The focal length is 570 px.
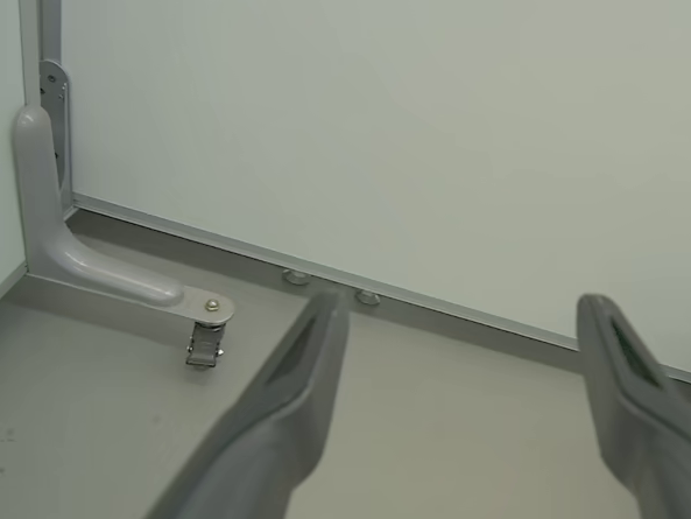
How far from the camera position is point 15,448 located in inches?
23.07

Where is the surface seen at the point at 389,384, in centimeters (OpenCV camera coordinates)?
(6.2, 16.9, 75.8)

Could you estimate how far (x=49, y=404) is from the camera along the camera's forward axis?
2.081ft

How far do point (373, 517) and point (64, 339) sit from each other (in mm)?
414

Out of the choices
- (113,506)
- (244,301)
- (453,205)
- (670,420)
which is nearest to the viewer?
(670,420)

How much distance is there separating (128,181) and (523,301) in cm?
53.7

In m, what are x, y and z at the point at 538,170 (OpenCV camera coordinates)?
(0.234, -0.110, 0.663)

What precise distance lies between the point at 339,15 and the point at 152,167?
0.978ft

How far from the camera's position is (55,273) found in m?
0.662

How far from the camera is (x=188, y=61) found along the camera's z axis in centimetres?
66.7

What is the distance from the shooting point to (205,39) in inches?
25.67

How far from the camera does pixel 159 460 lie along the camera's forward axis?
60.5cm

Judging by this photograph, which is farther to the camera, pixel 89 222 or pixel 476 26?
pixel 89 222

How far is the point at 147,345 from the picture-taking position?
0.725m

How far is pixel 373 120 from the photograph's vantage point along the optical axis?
2.183 feet

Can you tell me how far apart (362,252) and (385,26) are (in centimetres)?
27.9

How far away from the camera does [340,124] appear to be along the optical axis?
0.675 m

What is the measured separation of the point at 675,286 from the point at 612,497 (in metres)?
0.304

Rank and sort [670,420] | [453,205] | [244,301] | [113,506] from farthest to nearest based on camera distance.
[244,301], [453,205], [113,506], [670,420]

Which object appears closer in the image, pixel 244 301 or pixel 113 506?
pixel 113 506

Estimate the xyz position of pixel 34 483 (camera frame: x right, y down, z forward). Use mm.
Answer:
(-294, 213, 561)

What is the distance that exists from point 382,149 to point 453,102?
10.0 cm

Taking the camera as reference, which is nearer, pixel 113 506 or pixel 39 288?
pixel 113 506
